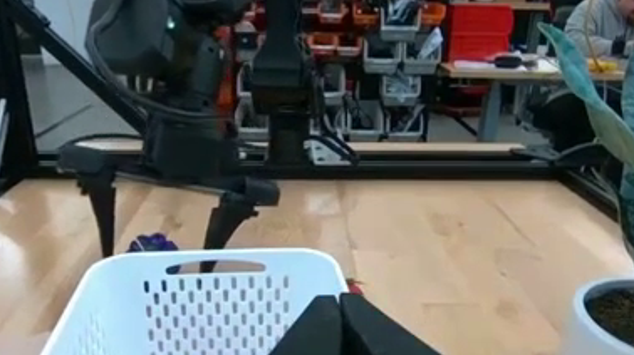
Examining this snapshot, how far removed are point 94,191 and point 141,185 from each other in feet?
0.905

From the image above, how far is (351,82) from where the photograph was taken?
230.2 cm

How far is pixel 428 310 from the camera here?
16.85 inches

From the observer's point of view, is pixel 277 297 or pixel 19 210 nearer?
pixel 277 297

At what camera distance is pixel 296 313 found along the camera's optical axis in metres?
0.339

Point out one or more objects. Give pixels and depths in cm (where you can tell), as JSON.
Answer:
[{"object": "tupperware", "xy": [190, 330], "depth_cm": 33.5}, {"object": "person", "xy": [624, 4], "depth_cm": 258.0}, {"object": "grape", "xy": [151, 246]}]

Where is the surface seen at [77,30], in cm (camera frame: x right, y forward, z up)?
(-203.7, 459.0, 124.2)

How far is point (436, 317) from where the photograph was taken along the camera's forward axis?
41.8 cm

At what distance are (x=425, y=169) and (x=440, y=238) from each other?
0.606 feet

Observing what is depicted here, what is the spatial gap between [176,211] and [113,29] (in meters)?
0.269

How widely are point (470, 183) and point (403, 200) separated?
116mm

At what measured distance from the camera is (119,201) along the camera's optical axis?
0.626 meters

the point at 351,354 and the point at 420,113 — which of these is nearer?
the point at 351,354

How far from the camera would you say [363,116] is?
230.7cm

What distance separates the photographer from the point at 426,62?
2127 mm

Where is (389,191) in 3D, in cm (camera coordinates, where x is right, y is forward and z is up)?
(8.9, 67.9, -1.9)

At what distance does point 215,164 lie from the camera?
1.397 feet

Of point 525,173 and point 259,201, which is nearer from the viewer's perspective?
point 259,201
